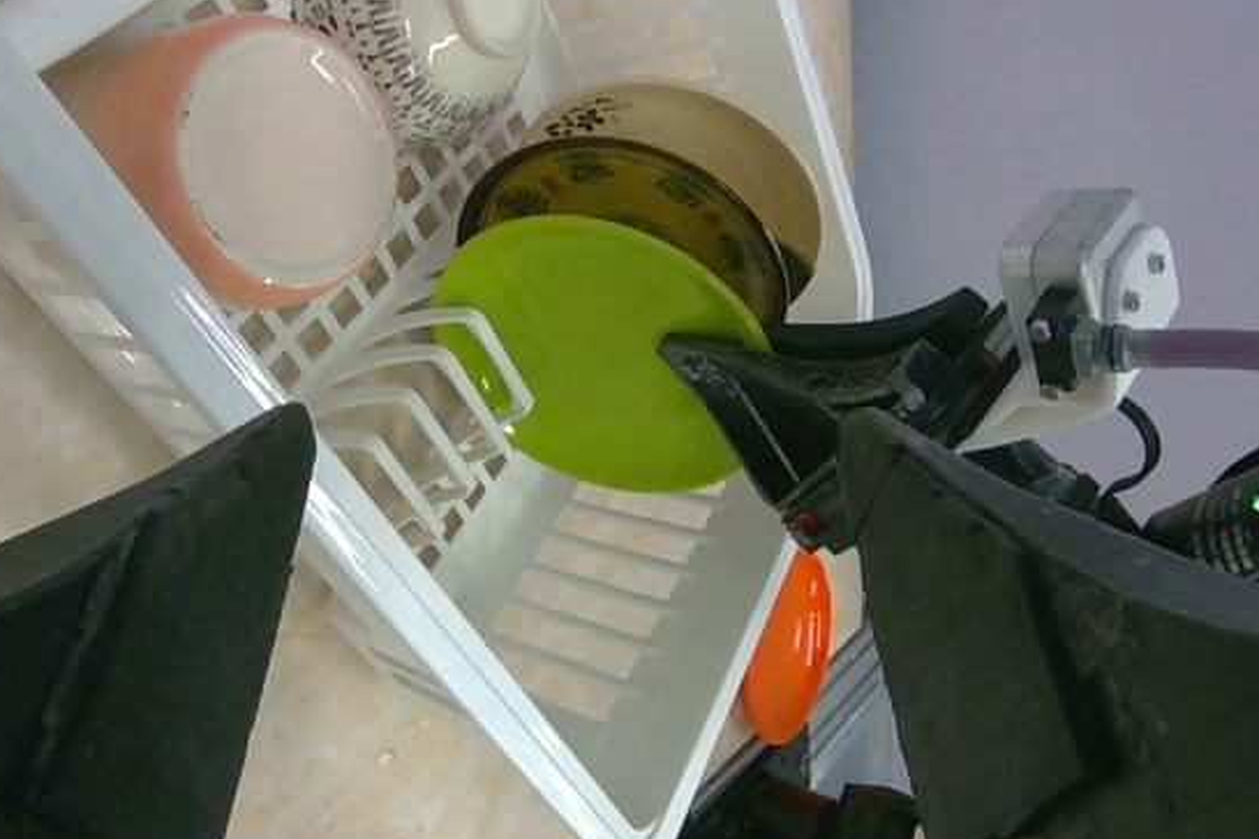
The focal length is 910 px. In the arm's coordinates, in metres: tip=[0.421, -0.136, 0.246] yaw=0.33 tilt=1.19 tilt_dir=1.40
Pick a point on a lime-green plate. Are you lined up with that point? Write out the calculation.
Lime-green plate: pixel (583, 297)
Spot straight below the gripper: (54, 408)
Offset right in the image ≈ 0.163 m
Offset up in the image ≈ 0.044 m
Image right, in the arm's axes = (cos(yaw), sin(yaw)) = (cos(0.33), sin(0.33)) = (0.946, 0.324)
Image up, in the arm's axes = (-sin(yaw), cos(yaw)) = (-0.324, 0.946)
Move = offset right · image right + offset up · image up = 0.163 · (0.946, 0.324) + 0.044 · (-0.324, 0.946) = (0.140, 0.094) m
Target = tip + move = (0.421, -0.136) + (0.140, 0.094) = (0.561, -0.042) m
Length of the move = √(0.140² + 0.094²) = 0.169 m
Lined up (within 0.02 m)? 0.169 ≥ 0.02, so no
